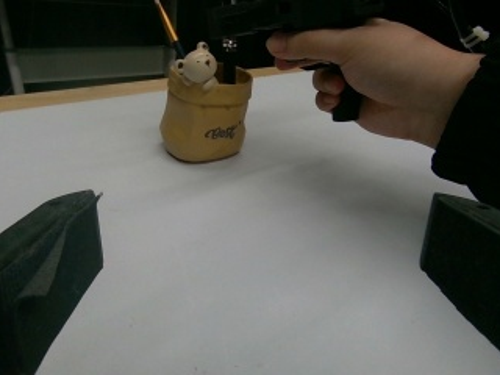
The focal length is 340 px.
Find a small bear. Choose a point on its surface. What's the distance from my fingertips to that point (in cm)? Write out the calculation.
Where the fingertips would meet: at (257, 210), depth ≈ 11.4 cm
Small bear: at (197, 67), depth ≈ 26.8 cm
Forward = object depth − fingertip depth = 26.8 − 11.4 = 15.4 cm
Right of the fingertips ≈ -3.4 cm
Down from the fingertips ≈ -10.2 cm
Total distance = √(forward² + right² + down²) = √(15.4² + (-3.4)² + (-10.2)²) = 18.8 cm
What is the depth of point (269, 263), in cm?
23.3
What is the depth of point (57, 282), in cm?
6.9
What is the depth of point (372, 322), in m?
0.205
